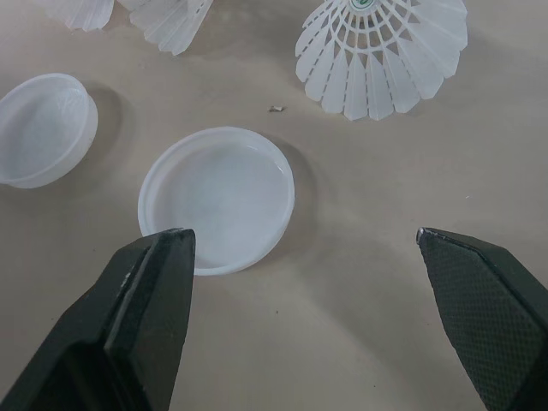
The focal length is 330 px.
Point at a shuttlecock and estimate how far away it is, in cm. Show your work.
Pixel: (373, 56)
Opposite edges: (298, 59), (458, 59)
Apparent size = 458 - 298 = 160 px
Actual size ≈ 7.2 cm
Distance = focal length · actual size / apparent size = 330 · 7.2 / 160 = 14.8 cm
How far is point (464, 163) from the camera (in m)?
0.13
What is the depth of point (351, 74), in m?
0.15
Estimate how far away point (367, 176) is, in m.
0.14
